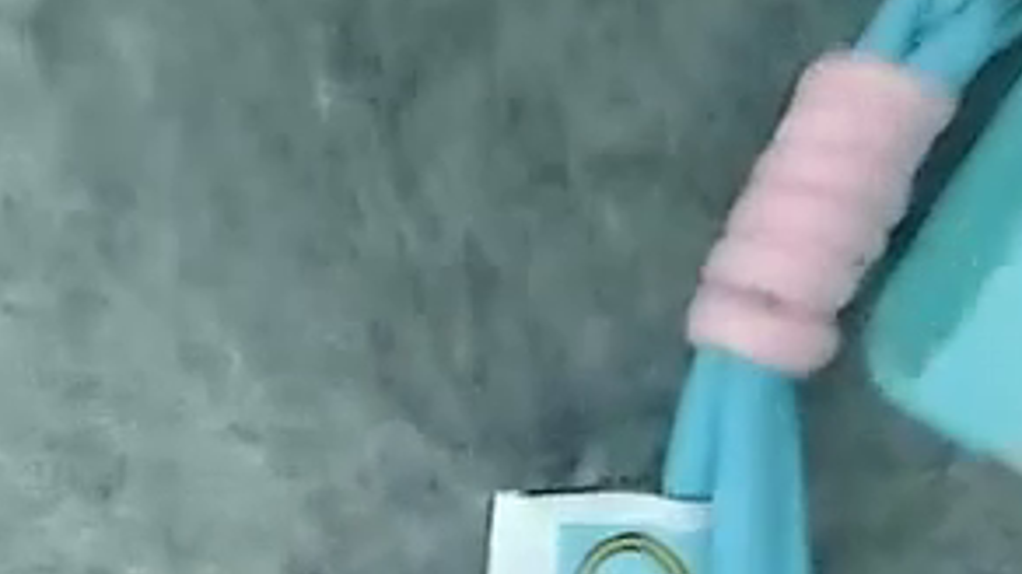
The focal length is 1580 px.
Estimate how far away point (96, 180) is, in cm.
16.5
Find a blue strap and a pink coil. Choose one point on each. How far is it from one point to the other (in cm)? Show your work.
Blue strap: pixel (946, 19), depth ≈ 15.6 cm
Pink coil: pixel (824, 201), depth ≈ 15.4 cm
Gap across the image ≈ 2.2 cm
Depth gap = 15.6 - 15.4 = 0.2 cm
Straight-line distance = √(gap across the image² + depth gap²) = √(2.2² + 0.2²) = 2.2 cm
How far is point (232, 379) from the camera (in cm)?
16.9
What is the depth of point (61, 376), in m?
0.169
